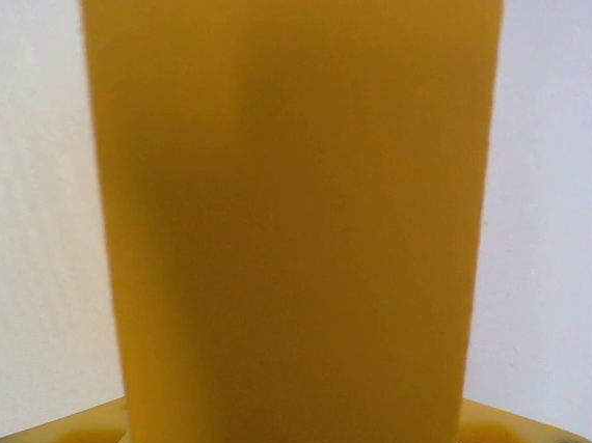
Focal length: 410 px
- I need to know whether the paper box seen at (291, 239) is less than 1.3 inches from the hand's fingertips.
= No.
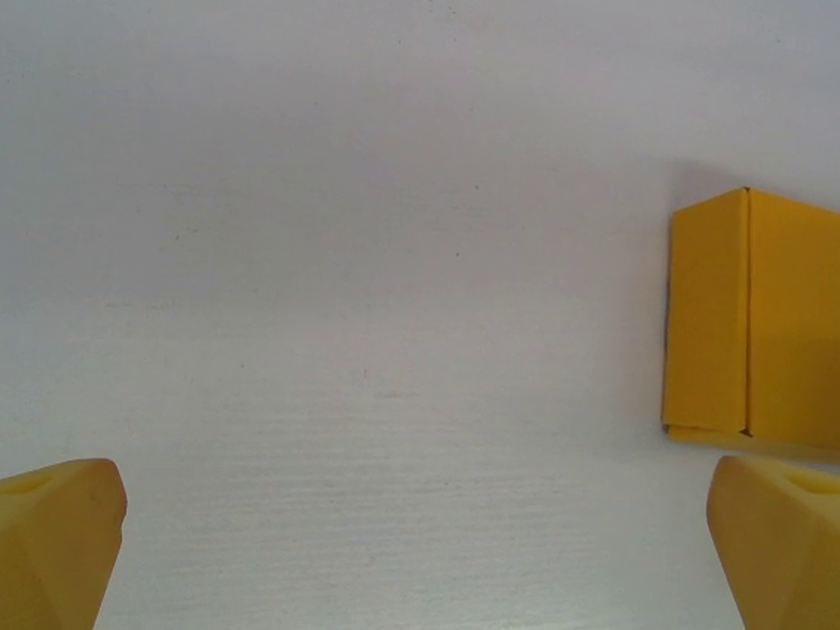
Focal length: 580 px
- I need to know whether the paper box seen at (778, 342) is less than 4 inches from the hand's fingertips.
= No.
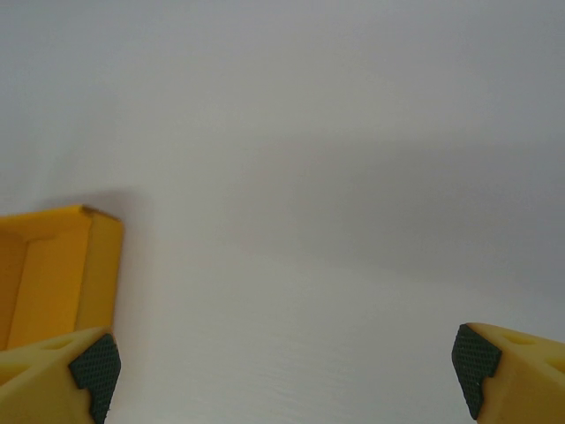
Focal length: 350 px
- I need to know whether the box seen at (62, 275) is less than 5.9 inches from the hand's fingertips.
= No.
